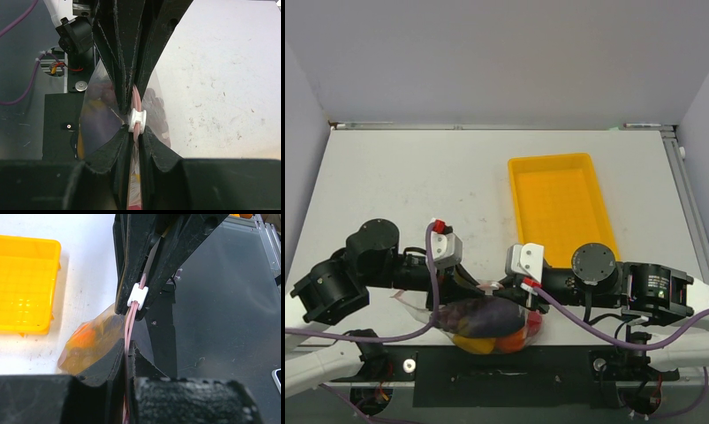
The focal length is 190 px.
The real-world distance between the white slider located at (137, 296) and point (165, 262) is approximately 0.03 m.
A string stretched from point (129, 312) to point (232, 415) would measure 0.10 m.
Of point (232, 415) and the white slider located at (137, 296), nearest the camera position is point (232, 415).
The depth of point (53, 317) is 0.45 m.
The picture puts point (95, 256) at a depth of 0.55 m.
